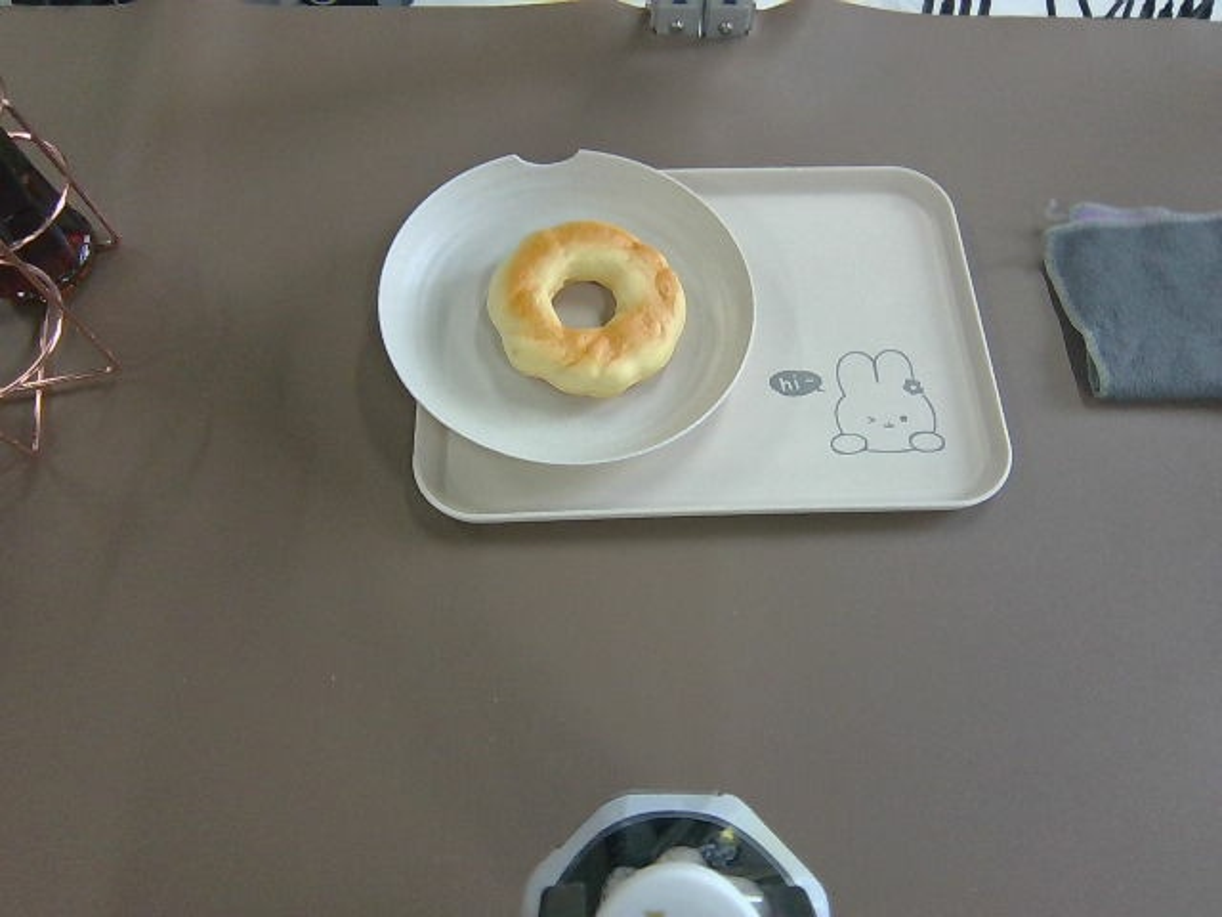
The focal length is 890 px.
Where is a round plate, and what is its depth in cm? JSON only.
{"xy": [440, 335], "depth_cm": 47.9}
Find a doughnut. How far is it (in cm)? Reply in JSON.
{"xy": [600, 362], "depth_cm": 45.0}
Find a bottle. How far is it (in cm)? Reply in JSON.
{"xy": [62, 249], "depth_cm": 48.7}
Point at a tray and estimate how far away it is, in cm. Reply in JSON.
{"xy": [863, 405], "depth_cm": 47.7}
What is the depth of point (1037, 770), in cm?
40.2
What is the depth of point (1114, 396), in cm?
47.5
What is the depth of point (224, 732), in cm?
40.8
